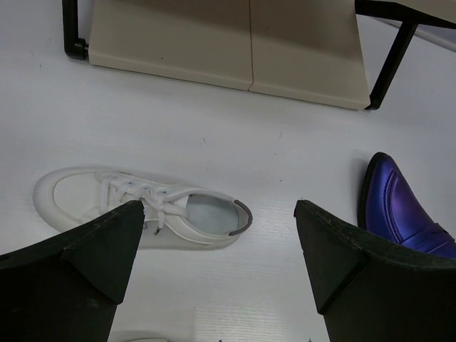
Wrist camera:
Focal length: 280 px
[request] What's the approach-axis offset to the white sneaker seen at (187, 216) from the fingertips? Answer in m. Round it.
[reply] Something like 0.07 meters.
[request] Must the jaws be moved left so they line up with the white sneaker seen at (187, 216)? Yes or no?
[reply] yes
